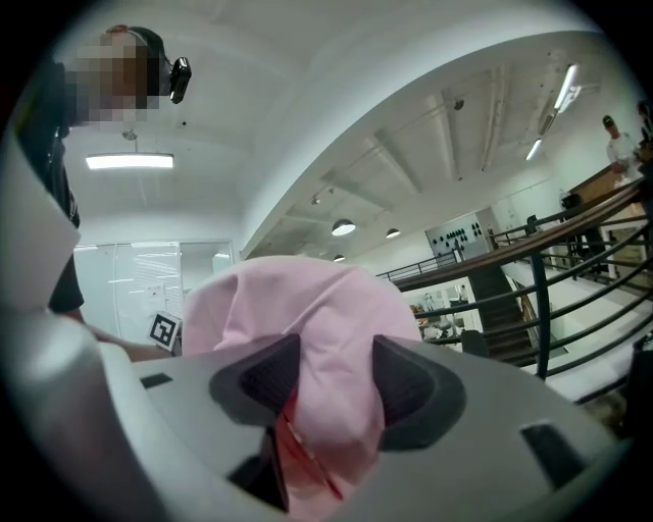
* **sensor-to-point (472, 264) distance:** 61 cm
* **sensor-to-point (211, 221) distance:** 257 cm
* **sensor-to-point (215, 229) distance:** 259 cm
